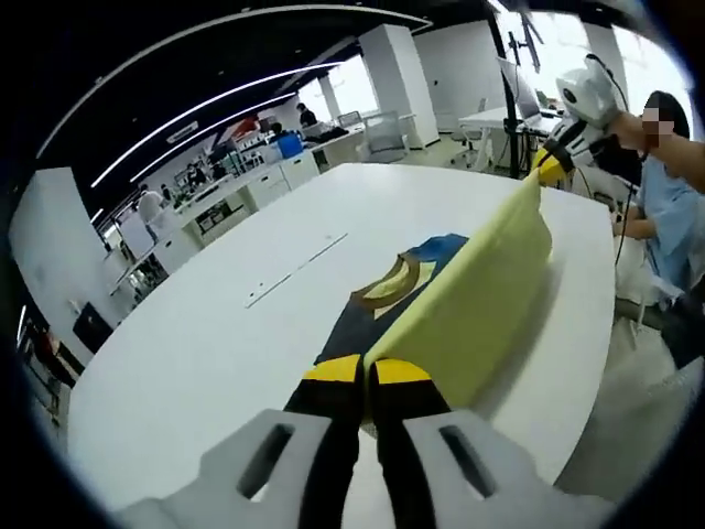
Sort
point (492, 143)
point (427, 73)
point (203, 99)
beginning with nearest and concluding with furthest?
point (492, 143), point (203, 99), point (427, 73)

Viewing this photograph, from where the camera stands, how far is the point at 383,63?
3234 millimetres

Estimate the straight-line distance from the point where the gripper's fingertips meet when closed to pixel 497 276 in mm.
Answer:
128

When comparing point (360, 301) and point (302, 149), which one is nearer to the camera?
point (360, 301)

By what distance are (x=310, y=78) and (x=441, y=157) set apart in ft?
16.566

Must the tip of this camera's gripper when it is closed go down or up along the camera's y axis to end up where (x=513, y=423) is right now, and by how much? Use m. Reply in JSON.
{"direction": "down", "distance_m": 0.122}

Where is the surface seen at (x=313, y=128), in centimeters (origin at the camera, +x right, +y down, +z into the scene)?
(-81.0, -213.6, 331.1)

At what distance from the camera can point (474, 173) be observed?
2.138ft

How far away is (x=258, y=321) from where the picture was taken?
0.402 meters

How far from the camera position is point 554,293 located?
10.11 inches

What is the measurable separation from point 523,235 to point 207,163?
6552 millimetres

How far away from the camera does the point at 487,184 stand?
56.9cm

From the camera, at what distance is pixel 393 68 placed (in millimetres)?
3203

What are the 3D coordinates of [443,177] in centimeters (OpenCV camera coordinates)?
(25.4, -25.8, 67.5)

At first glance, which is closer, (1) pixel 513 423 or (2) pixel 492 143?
(1) pixel 513 423

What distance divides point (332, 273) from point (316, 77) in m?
7.246

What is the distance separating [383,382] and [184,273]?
3.091 feet

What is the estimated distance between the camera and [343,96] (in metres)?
5.204

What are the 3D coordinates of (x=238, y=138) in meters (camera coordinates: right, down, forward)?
(-3.446, -3.349, 5.136)

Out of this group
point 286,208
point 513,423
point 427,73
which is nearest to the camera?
point 513,423

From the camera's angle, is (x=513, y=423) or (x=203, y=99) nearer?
(x=513, y=423)

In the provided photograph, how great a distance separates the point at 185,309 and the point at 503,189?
3.130ft

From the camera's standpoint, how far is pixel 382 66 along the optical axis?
3305 millimetres

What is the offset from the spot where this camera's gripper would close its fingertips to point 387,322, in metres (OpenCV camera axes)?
(0.036, 0.038, 0.195)

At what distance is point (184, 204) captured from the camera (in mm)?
3642

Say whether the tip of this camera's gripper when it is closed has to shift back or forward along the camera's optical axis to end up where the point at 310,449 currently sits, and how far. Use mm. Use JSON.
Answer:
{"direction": "back", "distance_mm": 78}

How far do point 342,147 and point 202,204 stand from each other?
83.17 inches
